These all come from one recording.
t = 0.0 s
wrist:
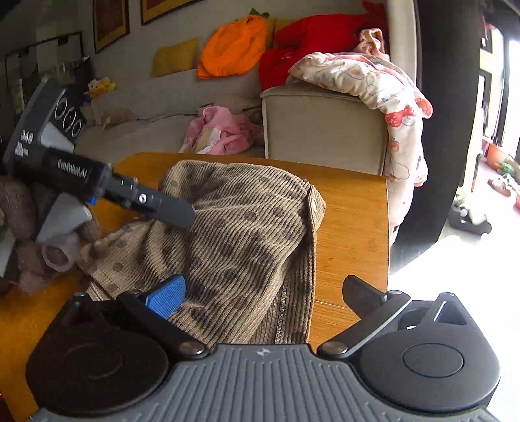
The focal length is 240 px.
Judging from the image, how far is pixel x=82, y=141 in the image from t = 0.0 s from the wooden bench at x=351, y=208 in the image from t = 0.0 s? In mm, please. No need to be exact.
1615 mm
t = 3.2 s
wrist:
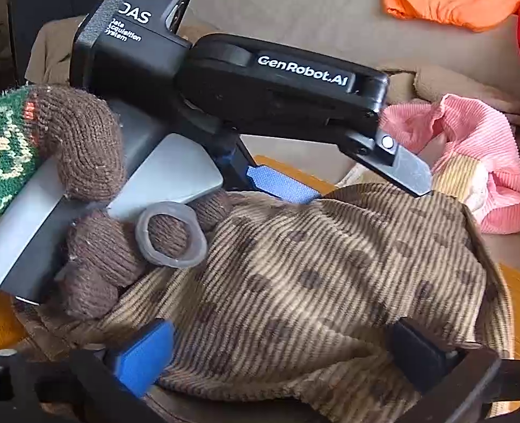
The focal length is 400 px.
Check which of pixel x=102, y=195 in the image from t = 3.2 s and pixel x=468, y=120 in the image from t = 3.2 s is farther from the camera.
pixel x=468, y=120 in the image from t = 3.2 s
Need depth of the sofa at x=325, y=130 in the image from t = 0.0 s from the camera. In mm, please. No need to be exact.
399 mm
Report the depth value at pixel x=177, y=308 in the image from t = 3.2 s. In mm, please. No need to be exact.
150 mm
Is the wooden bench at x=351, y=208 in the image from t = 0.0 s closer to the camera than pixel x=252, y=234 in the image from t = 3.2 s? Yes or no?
no
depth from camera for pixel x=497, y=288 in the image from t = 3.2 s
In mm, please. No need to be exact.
148 mm
